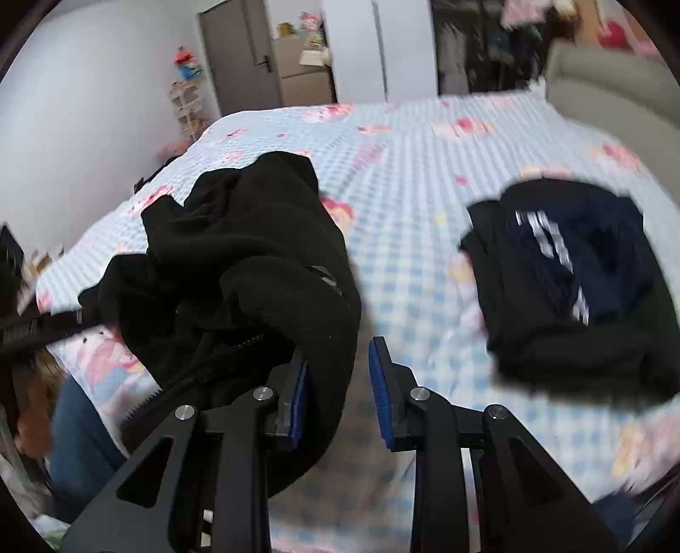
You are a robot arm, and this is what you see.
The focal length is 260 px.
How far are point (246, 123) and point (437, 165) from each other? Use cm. 107.7
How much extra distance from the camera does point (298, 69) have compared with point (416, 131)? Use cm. 97.0
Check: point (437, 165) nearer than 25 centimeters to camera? no
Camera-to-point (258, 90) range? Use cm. 217.3
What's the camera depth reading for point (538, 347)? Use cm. 15.1
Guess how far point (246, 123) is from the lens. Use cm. 113.2
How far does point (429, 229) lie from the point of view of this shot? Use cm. 38.9
